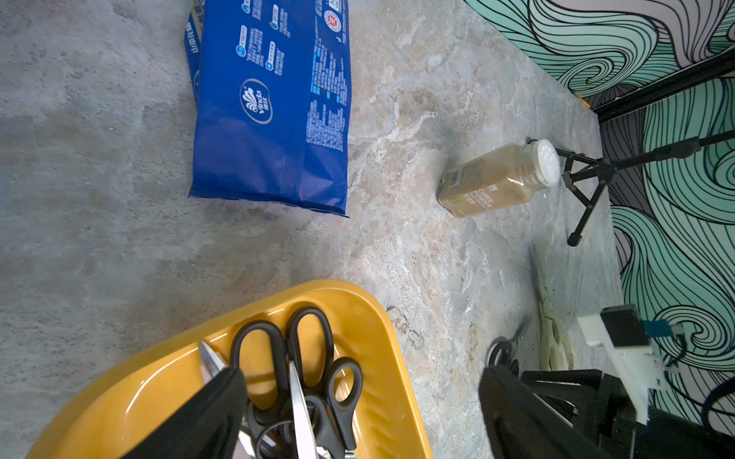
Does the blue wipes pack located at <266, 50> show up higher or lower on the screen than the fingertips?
higher
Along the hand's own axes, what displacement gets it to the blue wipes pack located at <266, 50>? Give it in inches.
left 2.6 inches, up 4.5 inches and forward 5.8 inches
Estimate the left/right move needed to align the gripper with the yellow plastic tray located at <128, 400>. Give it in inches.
left 5.1 inches
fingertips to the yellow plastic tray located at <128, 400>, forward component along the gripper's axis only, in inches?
1.0 inches
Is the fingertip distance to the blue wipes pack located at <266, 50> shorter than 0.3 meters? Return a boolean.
true
